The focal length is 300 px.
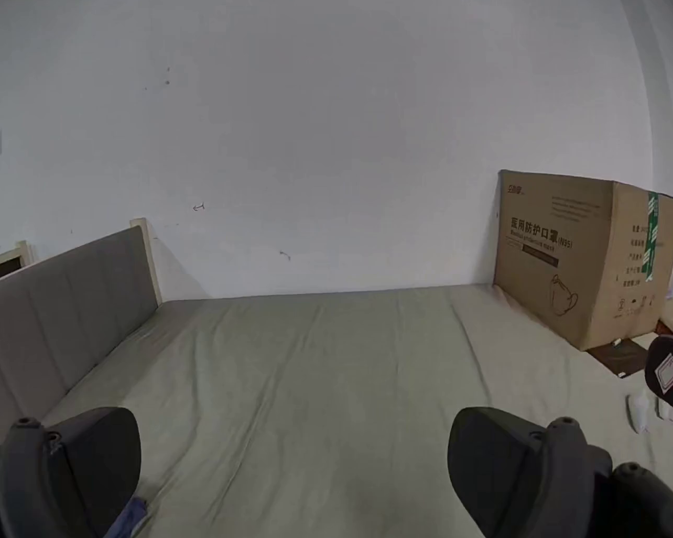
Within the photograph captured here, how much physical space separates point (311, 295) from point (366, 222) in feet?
1.179

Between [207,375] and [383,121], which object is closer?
[207,375]

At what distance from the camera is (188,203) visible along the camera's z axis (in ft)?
3.491

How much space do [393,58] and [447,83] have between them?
23.6cm

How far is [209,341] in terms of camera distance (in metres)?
0.838

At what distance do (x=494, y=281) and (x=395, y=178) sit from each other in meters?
0.653

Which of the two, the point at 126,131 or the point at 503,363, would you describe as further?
the point at 126,131

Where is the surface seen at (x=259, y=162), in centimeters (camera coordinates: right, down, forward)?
(-28.2, -40.6, 105.2)

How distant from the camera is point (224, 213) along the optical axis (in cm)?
109.5

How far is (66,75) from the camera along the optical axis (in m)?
0.785

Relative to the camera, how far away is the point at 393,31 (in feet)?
3.052

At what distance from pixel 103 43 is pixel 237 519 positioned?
170.8 centimetres

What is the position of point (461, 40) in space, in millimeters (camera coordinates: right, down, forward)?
(558, -944, 948)

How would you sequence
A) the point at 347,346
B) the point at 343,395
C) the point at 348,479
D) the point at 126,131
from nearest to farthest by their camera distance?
the point at 348,479, the point at 343,395, the point at 347,346, the point at 126,131

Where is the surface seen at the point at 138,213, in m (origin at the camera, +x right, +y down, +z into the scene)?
(-0.819, -0.240, 1.044)

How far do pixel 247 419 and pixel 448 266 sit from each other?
101.0 centimetres

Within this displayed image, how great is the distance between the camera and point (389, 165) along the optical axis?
1098mm

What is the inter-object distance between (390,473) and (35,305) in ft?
2.851

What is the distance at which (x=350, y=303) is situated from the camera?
43.23 inches

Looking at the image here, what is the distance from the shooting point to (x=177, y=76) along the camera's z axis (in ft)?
2.968

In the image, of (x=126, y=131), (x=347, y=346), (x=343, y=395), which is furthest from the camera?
(x=126, y=131)

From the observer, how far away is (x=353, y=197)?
112.2 cm

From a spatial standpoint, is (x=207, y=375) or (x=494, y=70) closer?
(x=207, y=375)
